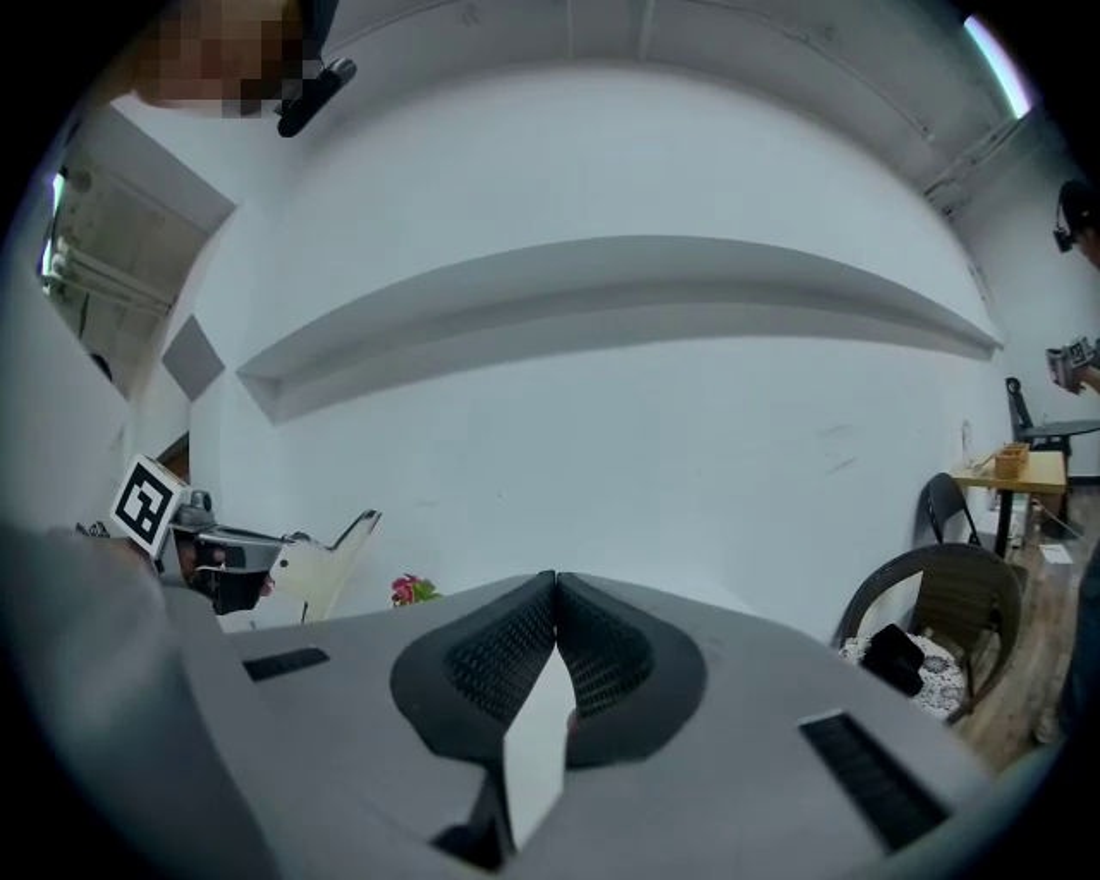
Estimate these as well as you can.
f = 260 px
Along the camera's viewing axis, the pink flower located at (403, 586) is 17.4 in out.
